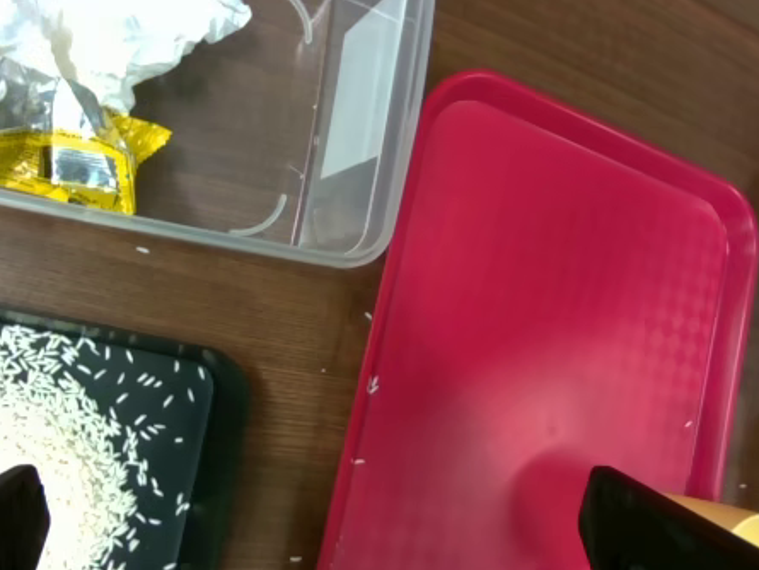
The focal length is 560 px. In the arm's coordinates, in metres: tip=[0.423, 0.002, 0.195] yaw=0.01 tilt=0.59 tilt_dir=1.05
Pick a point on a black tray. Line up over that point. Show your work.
Black tray: pixel (212, 509)
Where the gripper would land: (190, 378)
Gap right in the image ≈ 0.012 m
Gap up in the image ≈ -0.069 m
Image right, in the arm's axes = (cos(yaw), sin(yaw)) = (cos(0.01), sin(0.01)) = (1.000, 0.010)
Image up, in the arm's axes = (-sin(yaw), cos(yaw)) = (-0.010, 1.000)
Move = gap right × image right + gap up × image up = 0.012 × (1.000, 0.010) + (-0.069) × (-0.010, 1.000) = (0.013, -0.069) m
New position = tip + move = (0.423, 0.002) + (0.013, -0.069) = (0.436, -0.067) m
Distance to move = √(0.013² + (-0.069)²) = 0.070 m
Lined up before moving (within 0.02 m)? 0.070 ≥ 0.02, so no
